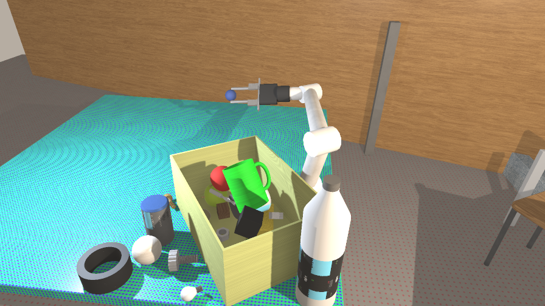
1. depth from camera for the bulb located at column 190, row 292
Roughly is fine.
I'd say 71 cm.
2. depth from camera for the spot at column 118, row 210
Roughly is fine.
I'd say 96 cm.
3. depth from camera for the spot at column 213, row 255
Roughly is fine.
I'd say 70 cm.
4. depth from camera for the mug located at column 247, row 184
Roughly is fine.
I'd say 77 cm.
5. depth from camera for the spot at column 393, row 174
Roughly is fine.
I'd say 279 cm.
